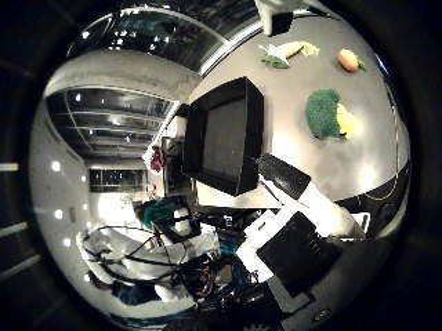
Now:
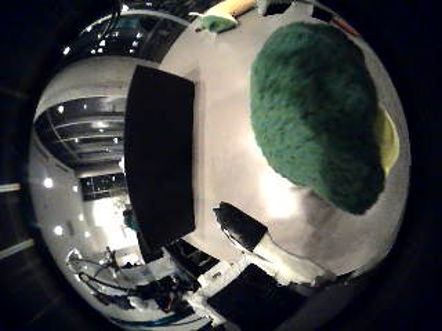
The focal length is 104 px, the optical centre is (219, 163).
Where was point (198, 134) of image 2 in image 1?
[268, 123]
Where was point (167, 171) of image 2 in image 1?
[256, 139]
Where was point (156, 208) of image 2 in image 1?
[250, 158]
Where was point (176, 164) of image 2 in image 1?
[259, 137]
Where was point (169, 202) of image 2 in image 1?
[254, 157]
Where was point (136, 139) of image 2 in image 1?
[250, 116]
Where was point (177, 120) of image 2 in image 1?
[260, 114]
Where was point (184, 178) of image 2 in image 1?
[260, 146]
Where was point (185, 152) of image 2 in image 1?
[261, 132]
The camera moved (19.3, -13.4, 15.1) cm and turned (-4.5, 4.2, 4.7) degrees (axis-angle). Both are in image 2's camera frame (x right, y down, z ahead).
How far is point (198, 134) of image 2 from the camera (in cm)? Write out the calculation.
Same point in image 1: (268, 123)
Lens distortion: too large to triangulate
Depth by eye ≈ 21.2 cm
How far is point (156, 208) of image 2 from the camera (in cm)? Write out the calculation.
Same point in image 1: (250, 158)
Lens distortion: too large to triangulate
Depth by eye ≈ 17.2 cm
